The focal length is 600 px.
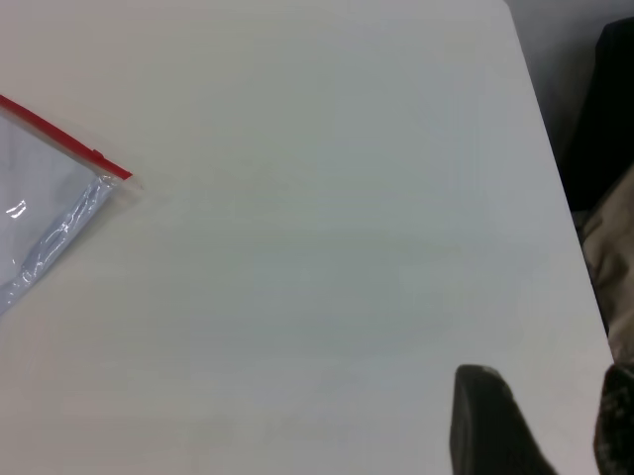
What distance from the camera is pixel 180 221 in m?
0.553

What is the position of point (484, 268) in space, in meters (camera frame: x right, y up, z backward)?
(0.155, -0.023, -0.541)

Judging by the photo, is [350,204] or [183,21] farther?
[183,21]

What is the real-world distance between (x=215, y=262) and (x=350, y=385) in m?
0.160

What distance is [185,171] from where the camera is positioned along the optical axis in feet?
1.909

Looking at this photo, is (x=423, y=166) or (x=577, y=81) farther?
(x=577, y=81)

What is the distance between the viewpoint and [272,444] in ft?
1.494

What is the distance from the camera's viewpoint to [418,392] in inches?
18.88

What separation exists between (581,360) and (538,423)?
0.069 metres

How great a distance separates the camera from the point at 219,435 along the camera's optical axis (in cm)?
45.7

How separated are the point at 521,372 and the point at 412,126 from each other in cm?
27.1

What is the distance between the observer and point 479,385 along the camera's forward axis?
0.368 feet

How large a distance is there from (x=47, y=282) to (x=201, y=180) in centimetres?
16.3

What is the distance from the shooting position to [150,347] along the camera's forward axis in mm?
492

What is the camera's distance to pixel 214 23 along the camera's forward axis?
0.693 meters

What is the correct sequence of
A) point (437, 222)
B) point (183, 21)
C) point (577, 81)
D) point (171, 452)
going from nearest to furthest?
1. point (171, 452)
2. point (437, 222)
3. point (183, 21)
4. point (577, 81)

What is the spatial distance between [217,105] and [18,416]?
1.131 feet

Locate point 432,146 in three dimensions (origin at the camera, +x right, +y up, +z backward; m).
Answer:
(0.123, 0.097, -0.613)

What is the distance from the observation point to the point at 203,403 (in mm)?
470

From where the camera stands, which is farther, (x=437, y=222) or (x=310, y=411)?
(x=437, y=222)

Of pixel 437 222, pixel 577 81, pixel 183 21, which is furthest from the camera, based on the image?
pixel 577 81

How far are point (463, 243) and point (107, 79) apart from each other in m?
0.402

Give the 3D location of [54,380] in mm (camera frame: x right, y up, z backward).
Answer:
(-201, -108, -475)
